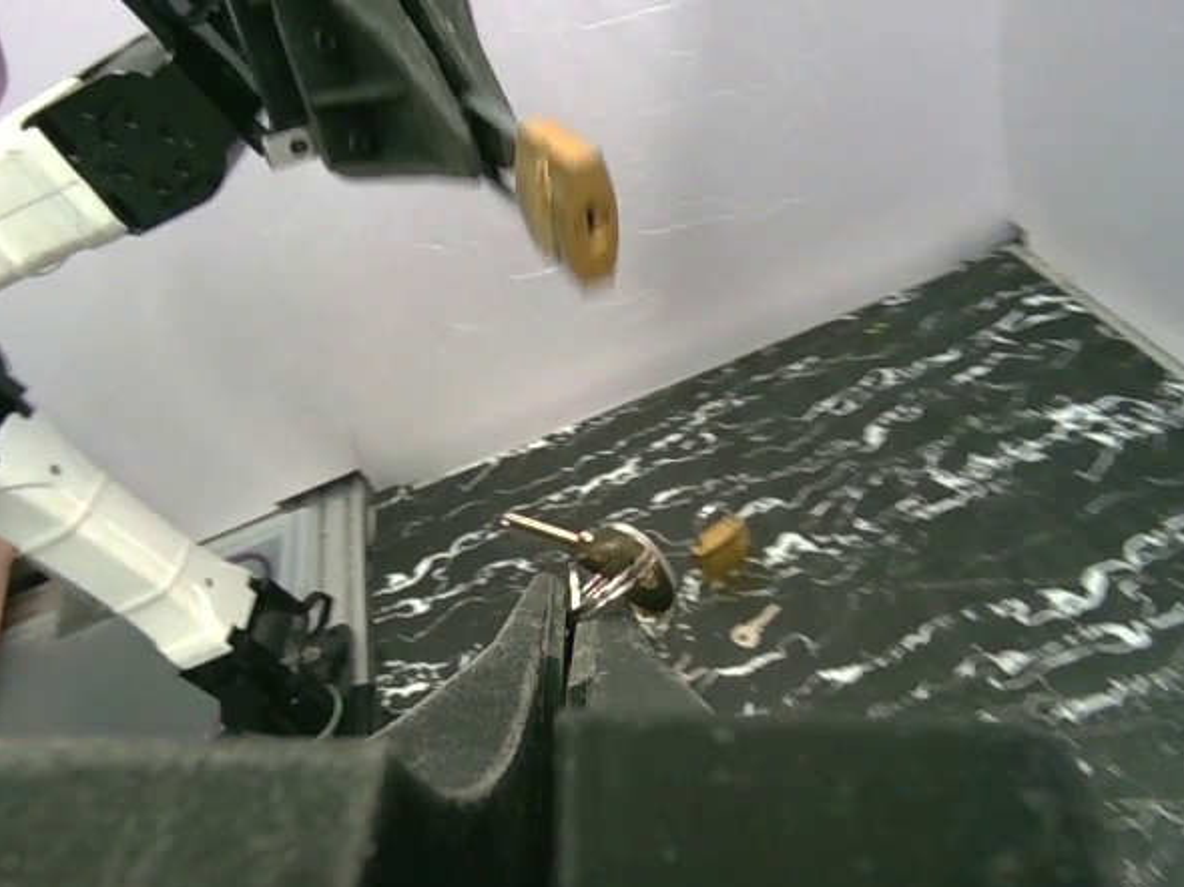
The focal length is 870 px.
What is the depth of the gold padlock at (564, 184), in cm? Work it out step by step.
Actual size ≈ 3.4 cm
Edge pixels: (557, 124), (576, 277)
Size in pixels = sqrt((576 - 557)^2 + (277 - 124)^2) = 154 px
Distance = focal length * actual size / size in pixels = 870 * 3.4 / 154 = 19.2 cm
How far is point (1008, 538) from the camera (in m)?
0.64
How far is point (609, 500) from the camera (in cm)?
79.5
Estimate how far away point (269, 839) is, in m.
0.03
